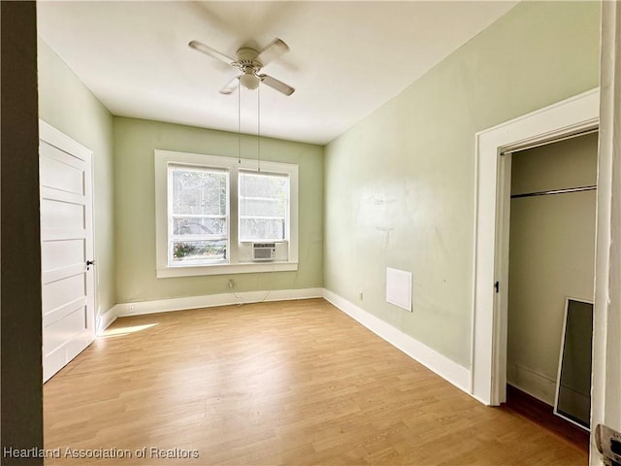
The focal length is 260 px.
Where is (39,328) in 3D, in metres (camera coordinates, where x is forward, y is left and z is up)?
(0.50, 0.51, -0.18)

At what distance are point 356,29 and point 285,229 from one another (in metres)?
3.25

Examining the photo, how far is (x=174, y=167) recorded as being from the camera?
13.2 ft

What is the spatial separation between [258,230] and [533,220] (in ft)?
12.0

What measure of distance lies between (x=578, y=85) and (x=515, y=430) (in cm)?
218

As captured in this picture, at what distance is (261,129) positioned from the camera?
4.16 metres

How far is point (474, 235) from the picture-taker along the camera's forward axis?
210cm

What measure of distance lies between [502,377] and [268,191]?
12.7ft

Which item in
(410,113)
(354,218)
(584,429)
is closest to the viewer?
(584,429)

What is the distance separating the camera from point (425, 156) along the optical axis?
259cm

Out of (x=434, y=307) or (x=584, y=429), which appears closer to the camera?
(x=584, y=429)

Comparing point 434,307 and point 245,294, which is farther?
point 245,294

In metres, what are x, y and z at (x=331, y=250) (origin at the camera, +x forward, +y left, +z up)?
(4.67, -0.37, -0.32)

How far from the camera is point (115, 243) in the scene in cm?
375

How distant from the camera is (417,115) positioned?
2.69 meters

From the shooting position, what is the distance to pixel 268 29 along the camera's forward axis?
6.71ft

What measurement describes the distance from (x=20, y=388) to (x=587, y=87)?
2532 millimetres

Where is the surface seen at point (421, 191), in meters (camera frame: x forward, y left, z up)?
(2.65, -1.11, 0.41)

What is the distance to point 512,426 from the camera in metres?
1.79

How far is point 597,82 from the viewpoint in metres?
1.46

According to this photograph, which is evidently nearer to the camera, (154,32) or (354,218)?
(154,32)

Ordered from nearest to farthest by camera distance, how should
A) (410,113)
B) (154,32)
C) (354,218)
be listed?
1. (154,32)
2. (410,113)
3. (354,218)

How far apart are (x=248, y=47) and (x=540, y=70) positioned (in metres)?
2.13
